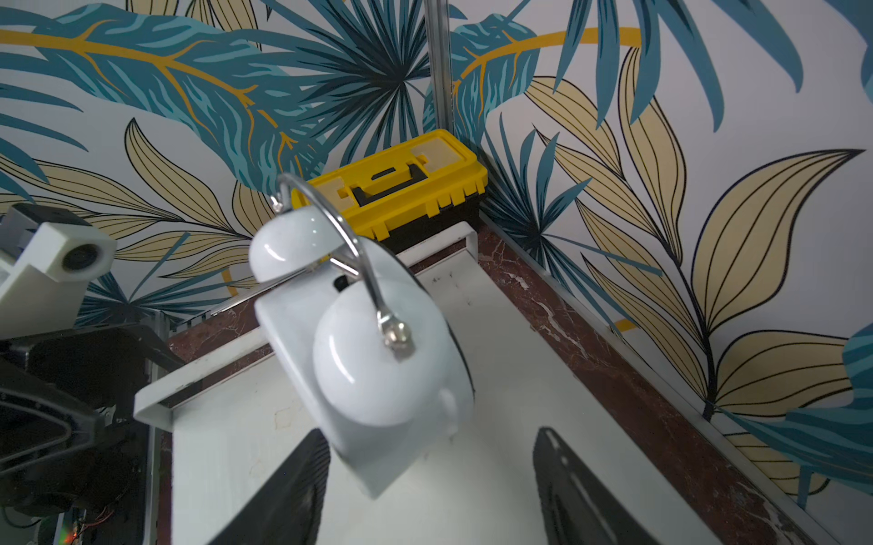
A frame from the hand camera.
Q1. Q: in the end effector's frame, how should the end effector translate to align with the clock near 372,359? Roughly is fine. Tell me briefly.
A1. About 2 centimetres to the left and 3 centimetres up.

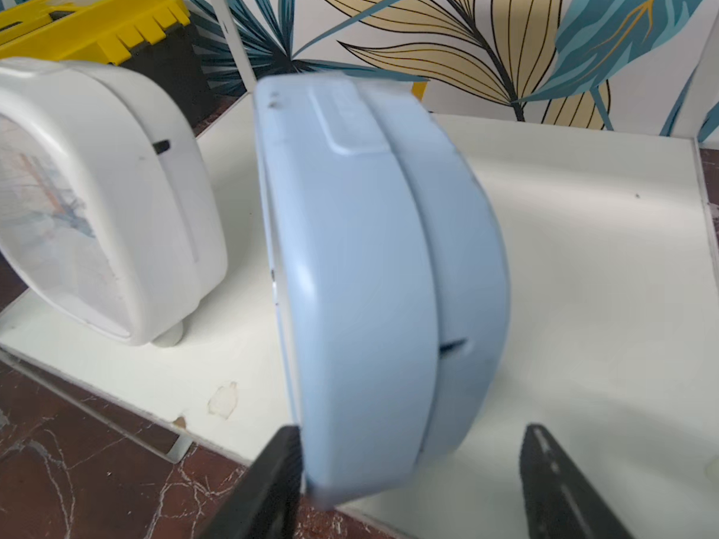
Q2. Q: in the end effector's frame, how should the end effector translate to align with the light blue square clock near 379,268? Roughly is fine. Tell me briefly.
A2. About 1 centimetre to the left and 5 centimetres up.

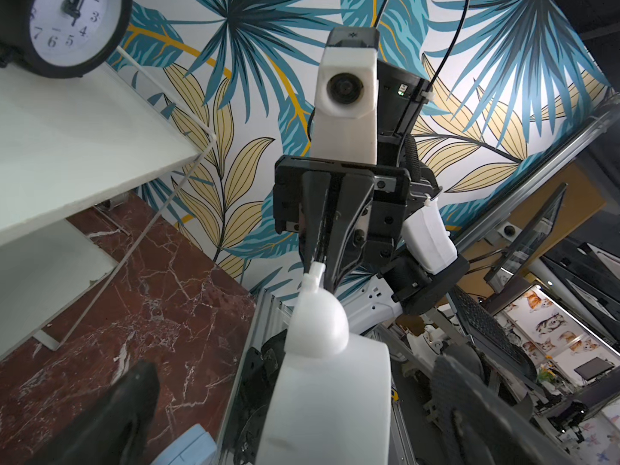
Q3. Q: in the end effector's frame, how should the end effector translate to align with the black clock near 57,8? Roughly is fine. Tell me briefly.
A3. About 15 centimetres to the left and 11 centimetres up.

